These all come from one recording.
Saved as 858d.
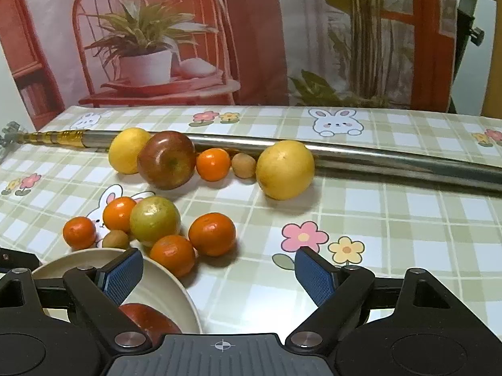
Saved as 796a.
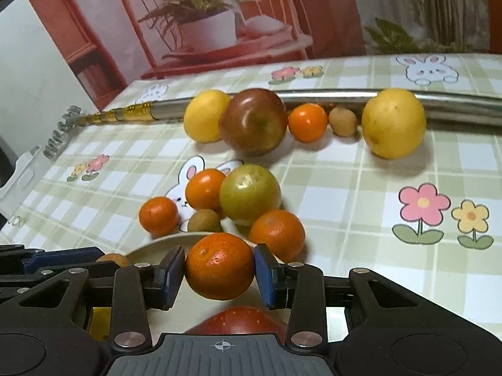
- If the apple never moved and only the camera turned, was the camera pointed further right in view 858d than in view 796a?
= yes
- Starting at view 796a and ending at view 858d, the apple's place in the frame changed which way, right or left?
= left
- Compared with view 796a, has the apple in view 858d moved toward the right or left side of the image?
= left
